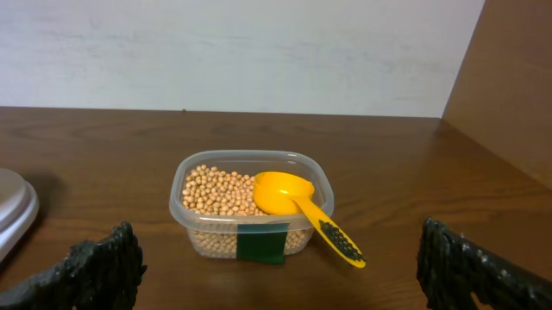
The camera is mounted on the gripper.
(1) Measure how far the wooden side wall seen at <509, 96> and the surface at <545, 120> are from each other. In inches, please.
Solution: My estimate is 3.1 inches.
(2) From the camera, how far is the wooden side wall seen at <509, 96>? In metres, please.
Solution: About 0.533 metres from the camera.
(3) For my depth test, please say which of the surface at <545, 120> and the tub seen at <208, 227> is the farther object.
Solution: The surface at <545, 120> is the more distant one.
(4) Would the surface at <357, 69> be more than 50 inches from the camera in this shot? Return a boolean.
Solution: False
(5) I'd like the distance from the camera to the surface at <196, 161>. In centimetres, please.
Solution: Looks like 31.0 centimetres.
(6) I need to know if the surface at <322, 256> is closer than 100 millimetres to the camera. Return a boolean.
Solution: False
